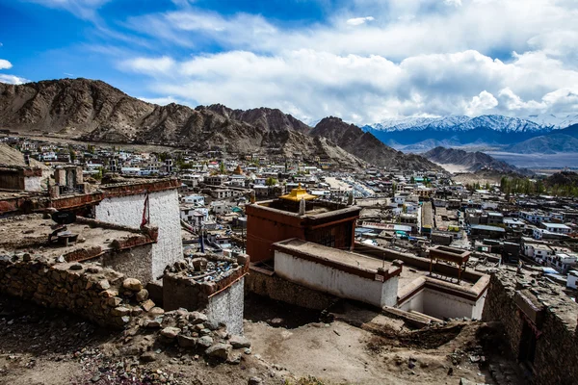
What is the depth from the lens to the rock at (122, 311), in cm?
539.8
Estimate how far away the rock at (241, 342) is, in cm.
519.9
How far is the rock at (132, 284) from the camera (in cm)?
593.0
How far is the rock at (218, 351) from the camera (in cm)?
484.0
